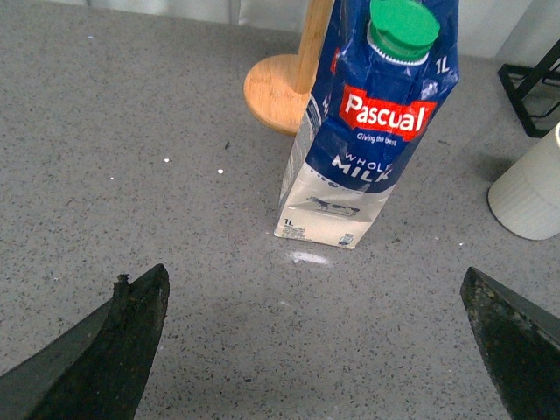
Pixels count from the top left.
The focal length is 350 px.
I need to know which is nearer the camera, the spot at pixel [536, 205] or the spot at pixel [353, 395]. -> the spot at pixel [353, 395]
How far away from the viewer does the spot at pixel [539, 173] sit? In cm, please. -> about 30.8 cm
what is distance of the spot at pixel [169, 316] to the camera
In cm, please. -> about 26.3 cm
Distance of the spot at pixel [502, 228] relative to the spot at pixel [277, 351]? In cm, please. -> about 26.5 cm
